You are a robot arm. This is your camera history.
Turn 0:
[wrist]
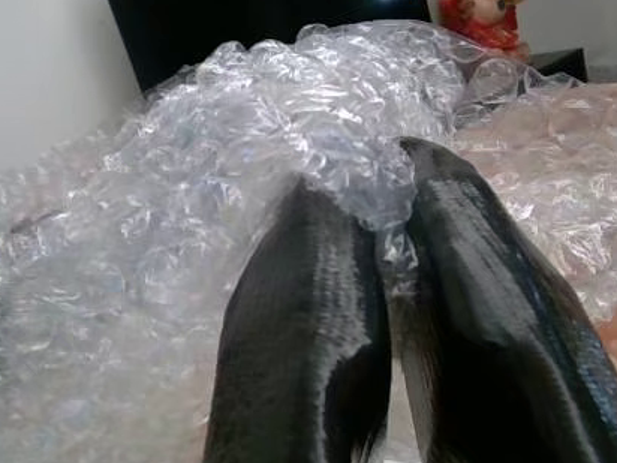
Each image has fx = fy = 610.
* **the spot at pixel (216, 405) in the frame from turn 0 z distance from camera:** 6.6 cm.
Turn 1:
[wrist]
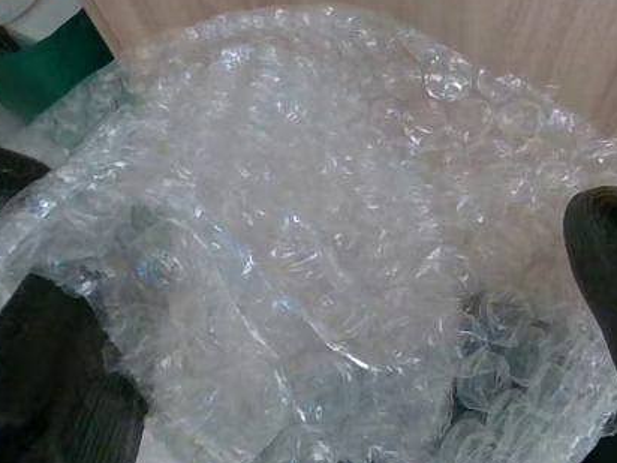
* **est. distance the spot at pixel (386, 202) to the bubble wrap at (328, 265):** 1.8 cm.
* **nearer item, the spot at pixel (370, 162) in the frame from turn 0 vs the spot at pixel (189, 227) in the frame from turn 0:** The spot at pixel (370, 162) in the frame from turn 0.
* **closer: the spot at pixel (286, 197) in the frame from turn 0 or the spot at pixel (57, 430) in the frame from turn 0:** The spot at pixel (286, 197) in the frame from turn 0.
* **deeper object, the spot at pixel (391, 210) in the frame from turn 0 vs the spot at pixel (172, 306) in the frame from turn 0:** The spot at pixel (172, 306) in the frame from turn 0.
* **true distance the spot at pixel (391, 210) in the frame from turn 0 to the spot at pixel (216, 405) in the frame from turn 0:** 3.0 cm.
